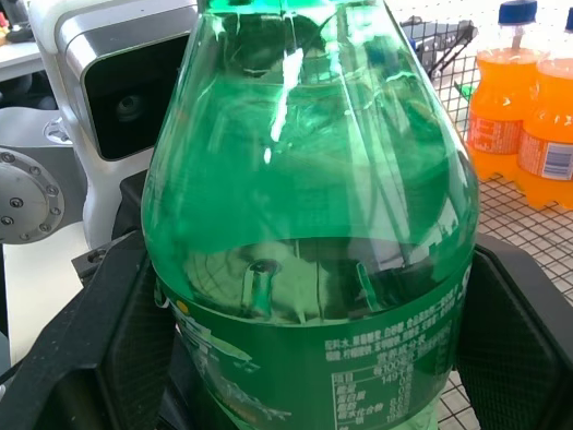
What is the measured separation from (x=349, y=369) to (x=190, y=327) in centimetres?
2.5

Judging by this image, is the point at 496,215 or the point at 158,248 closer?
the point at 158,248

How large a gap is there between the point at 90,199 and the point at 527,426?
126 mm

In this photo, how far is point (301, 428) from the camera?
0.071 meters

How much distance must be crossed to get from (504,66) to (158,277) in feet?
1.256

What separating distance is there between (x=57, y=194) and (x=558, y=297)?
198 mm

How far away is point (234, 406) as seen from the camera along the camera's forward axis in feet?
0.245

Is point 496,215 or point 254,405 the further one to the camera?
point 496,215

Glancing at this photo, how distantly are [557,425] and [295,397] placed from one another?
0.120 ft

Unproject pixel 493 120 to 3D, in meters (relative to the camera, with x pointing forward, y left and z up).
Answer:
(0.383, -0.183, 0.084)

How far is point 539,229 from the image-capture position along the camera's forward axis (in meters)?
0.354

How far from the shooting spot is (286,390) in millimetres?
66

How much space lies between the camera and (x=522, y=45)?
1.182 ft

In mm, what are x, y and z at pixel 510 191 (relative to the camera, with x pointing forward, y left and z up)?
(404, -207, 22)

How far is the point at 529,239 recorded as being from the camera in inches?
13.61

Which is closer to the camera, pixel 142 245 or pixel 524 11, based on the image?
pixel 142 245

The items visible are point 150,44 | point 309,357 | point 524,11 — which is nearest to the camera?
point 309,357

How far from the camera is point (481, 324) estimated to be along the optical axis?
7.4 centimetres

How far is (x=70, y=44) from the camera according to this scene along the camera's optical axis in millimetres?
102

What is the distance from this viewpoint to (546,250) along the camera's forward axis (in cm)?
33.4

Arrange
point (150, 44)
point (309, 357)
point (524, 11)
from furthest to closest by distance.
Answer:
1. point (524, 11)
2. point (150, 44)
3. point (309, 357)

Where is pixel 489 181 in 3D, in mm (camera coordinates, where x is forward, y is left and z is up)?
(419, -195, 32)

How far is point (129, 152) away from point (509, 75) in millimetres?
351
